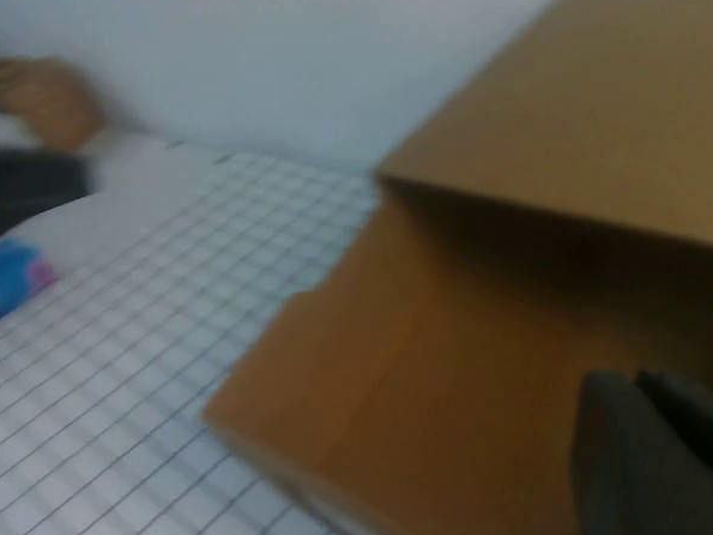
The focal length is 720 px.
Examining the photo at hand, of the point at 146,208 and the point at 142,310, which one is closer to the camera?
the point at 142,310

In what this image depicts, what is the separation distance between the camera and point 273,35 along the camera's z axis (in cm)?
78.0

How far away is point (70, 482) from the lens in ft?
2.032

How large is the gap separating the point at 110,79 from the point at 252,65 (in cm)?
32.2

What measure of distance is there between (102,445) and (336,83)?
0.429 meters

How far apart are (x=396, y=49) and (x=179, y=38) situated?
33.0cm

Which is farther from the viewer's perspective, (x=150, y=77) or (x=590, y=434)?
(x=150, y=77)

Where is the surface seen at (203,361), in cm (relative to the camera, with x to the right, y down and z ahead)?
(-15.1, 9.3, 71.0)

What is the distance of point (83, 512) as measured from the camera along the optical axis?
587mm

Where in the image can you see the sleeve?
[600,118]

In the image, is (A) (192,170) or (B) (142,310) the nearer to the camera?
(B) (142,310)

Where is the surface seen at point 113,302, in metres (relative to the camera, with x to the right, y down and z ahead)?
(-0.278, 0.041, 0.828)

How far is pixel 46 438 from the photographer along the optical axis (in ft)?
2.202

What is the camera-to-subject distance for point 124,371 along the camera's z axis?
2.380 ft

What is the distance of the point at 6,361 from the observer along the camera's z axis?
0.780m

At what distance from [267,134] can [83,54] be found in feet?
1.116

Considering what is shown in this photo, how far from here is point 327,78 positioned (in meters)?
0.776

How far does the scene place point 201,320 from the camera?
2.503 feet
